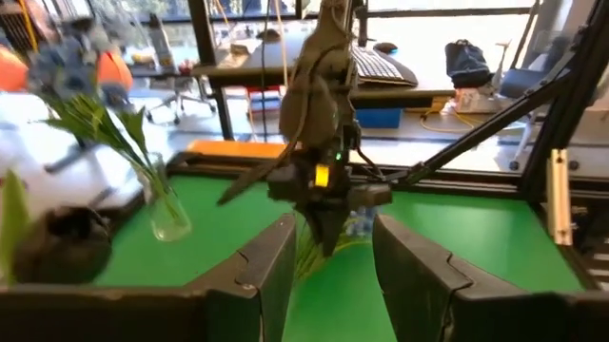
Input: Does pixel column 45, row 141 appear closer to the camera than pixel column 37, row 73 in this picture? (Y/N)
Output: N.
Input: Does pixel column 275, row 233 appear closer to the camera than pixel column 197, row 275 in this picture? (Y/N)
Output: Y.
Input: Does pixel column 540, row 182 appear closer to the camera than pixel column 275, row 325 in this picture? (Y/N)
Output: N.
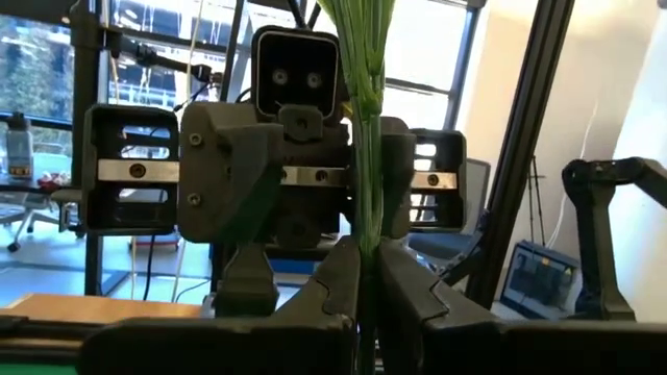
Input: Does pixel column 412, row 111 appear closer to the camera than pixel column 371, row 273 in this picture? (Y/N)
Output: N.
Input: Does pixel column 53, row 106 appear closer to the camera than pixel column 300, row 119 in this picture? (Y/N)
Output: N.
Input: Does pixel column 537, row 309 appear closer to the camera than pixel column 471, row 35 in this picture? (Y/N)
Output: Y.
